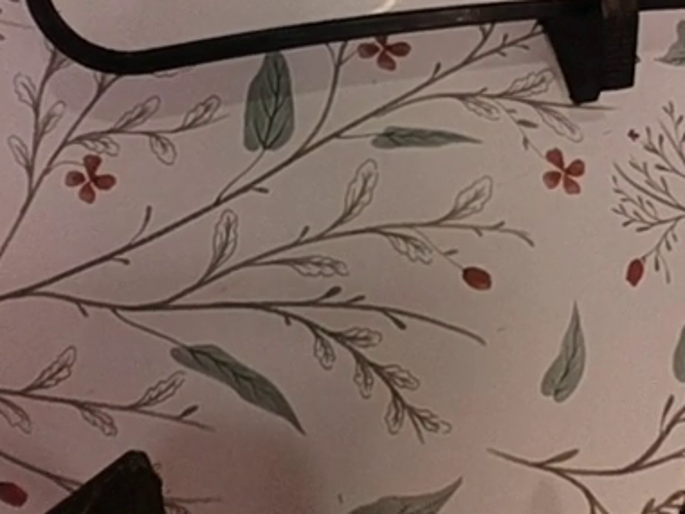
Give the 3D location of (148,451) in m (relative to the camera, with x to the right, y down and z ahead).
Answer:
(-0.046, 0.046, 0.135)

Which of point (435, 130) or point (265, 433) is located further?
point (435, 130)

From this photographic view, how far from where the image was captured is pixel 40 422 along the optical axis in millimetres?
132

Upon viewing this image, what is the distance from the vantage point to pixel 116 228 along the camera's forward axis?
0.474 ft

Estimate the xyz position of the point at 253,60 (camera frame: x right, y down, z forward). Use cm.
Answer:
(-2.5, -5.2, 15.8)

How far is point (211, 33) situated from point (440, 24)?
57mm

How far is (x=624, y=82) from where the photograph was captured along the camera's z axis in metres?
0.154

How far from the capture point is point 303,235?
0.151 meters

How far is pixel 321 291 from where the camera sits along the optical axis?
0.488ft

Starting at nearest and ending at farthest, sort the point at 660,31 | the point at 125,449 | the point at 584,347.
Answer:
the point at 125,449 < the point at 584,347 < the point at 660,31

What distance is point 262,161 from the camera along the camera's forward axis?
0.153 m

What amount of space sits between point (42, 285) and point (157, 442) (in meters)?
0.046

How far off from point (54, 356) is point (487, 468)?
0.108 metres

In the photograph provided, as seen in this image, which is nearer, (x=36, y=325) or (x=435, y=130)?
(x=36, y=325)

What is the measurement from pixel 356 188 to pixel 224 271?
0.039m

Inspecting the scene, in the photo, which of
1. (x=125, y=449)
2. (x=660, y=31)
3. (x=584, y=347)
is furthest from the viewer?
(x=660, y=31)

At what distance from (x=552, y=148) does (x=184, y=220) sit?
103mm

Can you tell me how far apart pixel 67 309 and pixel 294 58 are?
0.088 m

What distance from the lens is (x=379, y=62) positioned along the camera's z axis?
0.164 metres

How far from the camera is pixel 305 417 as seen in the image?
0.466ft

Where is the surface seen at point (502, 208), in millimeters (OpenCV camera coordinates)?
(43, -13, 160)

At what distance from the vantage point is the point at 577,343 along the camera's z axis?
0.510ft
